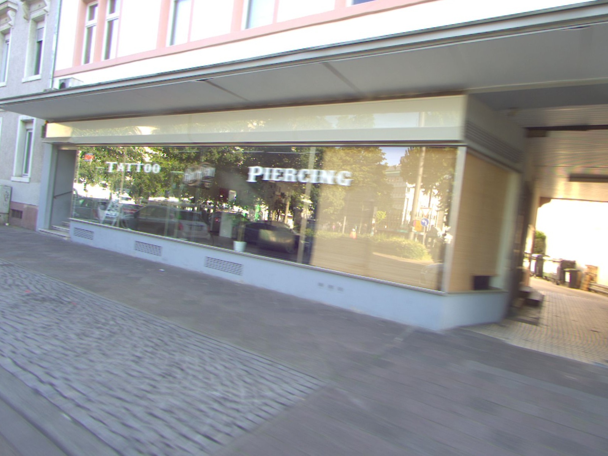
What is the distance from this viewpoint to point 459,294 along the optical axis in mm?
5700

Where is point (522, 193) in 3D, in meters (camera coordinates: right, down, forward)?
(4.53, -0.69, 7.54)

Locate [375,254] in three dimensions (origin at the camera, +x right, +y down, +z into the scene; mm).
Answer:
(1201, 433, 6210)

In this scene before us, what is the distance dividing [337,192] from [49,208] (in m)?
11.0

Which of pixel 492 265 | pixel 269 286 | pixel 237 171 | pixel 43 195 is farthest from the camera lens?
pixel 237 171

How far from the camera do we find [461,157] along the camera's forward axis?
18.0ft

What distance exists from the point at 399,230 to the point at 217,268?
13.8 feet

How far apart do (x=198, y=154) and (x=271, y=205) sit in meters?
3.59

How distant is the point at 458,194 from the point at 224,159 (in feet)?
39.8

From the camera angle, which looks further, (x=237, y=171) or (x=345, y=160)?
(x=237, y=171)

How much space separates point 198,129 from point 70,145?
6.32 meters

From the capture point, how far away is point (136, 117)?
32.5 feet

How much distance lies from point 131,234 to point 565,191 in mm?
13823

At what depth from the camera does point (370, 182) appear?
646cm

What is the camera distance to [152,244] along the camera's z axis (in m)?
9.59

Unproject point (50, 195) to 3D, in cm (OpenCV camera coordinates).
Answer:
(-837, -104, 1300)

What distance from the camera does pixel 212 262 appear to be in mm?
8368

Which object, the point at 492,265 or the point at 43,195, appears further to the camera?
the point at 43,195

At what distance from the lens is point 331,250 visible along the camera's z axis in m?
6.82

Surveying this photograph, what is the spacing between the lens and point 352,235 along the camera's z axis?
6.56 metres

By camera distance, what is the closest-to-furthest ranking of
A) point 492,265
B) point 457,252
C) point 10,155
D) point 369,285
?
1. point 457,252
2. point 369,285
3. point 492,265
4. point 10,155

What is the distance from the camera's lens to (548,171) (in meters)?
9.82

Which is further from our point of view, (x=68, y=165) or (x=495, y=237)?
(x=68, y=165)
